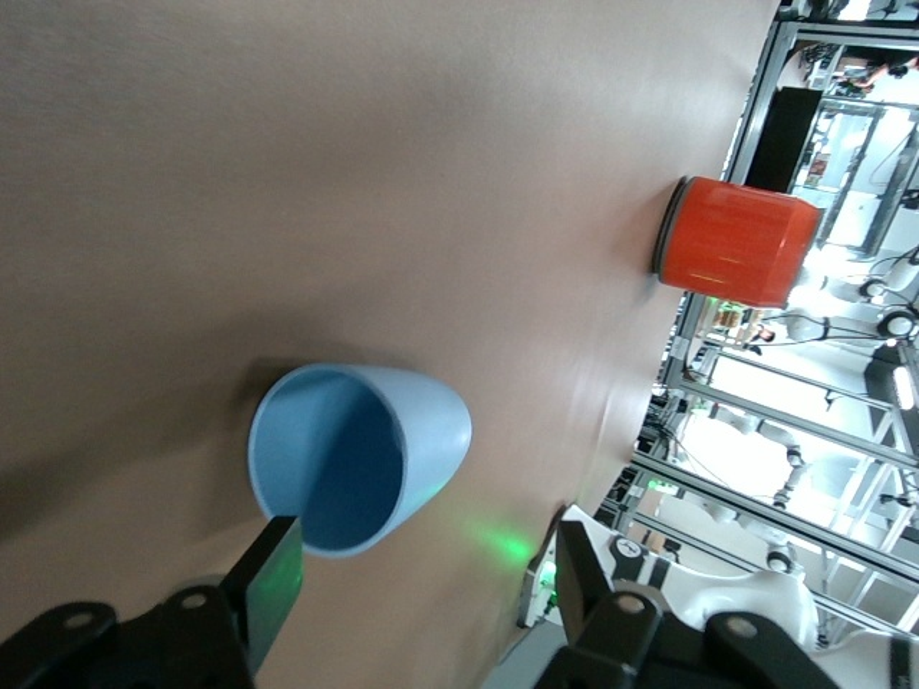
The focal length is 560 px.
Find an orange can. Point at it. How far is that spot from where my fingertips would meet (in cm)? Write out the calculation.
Where the fingertips would meet: pixel (429, 560), depth ≈ 16.4 cm
Orange can: pixel (733, 240), depth ≈ 82.3 cm
Ahead = object depth - fingertip depth = 82.3 - 16.4 = 65.9 cm
Right of the fingertips ≈ 41.0 cm
Down from the fingertips ≈ -22.6 cm
Straight-line distance = √(ahead² + right² + down²) = √(65.9² + 41.0² + (-22.6)²) = 80.8 cm
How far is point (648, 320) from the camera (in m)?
1.045
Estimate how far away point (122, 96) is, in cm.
15.3
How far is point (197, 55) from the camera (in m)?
0.167
